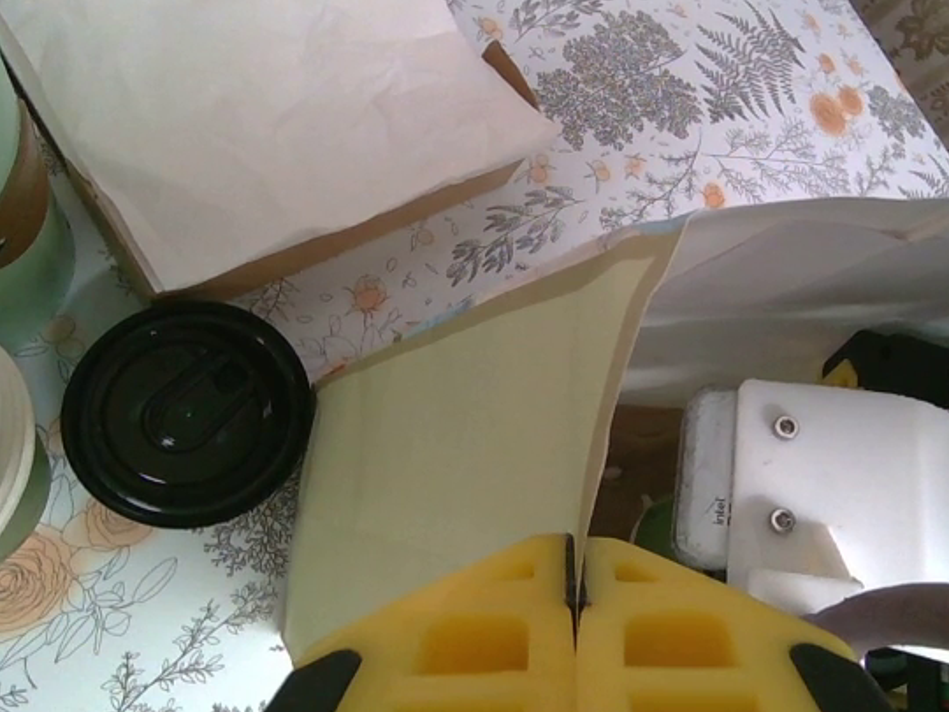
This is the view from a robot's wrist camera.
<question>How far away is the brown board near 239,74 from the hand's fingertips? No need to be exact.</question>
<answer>Around 0.31 meters</answer>
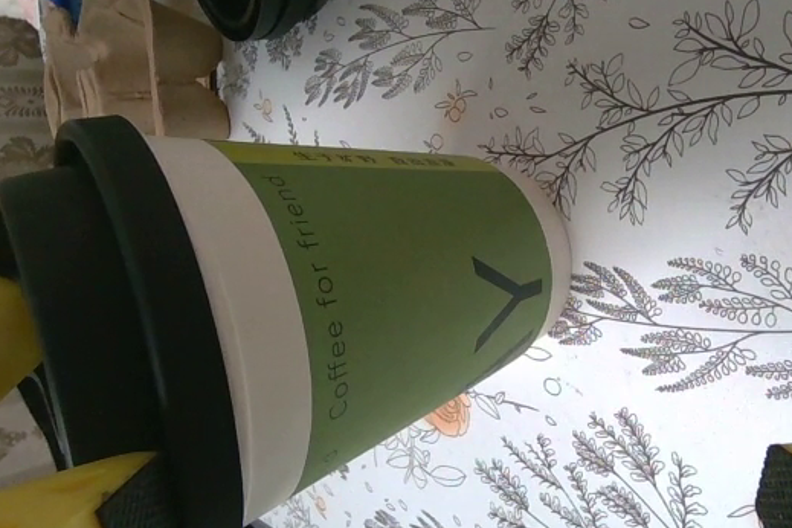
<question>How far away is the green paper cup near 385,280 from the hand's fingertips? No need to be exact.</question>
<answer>Around 0.04 meters</answer>
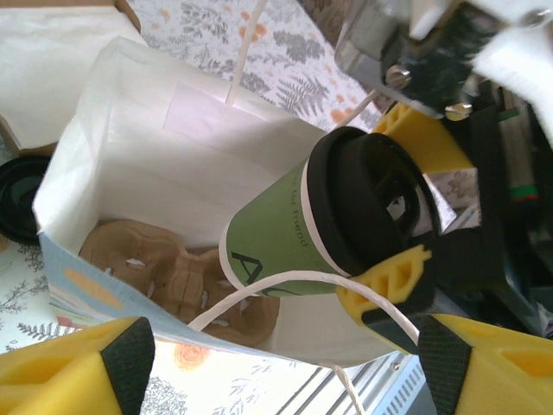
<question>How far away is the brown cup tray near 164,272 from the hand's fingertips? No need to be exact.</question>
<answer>Around 0.31 meters</answer>
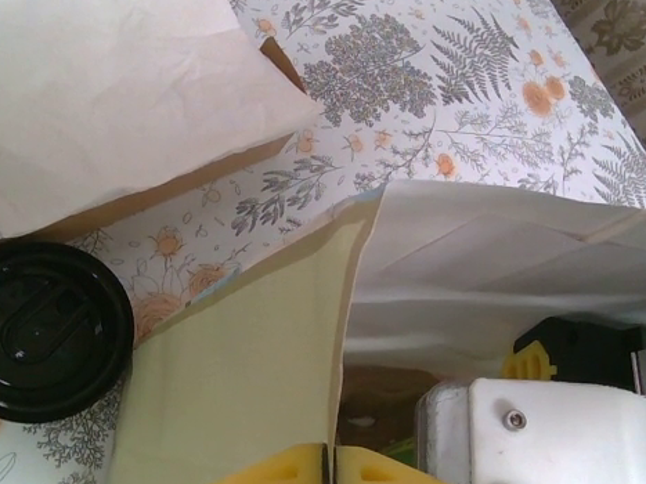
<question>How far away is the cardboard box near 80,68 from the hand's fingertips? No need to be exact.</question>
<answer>Around 0.30 meters</answer>
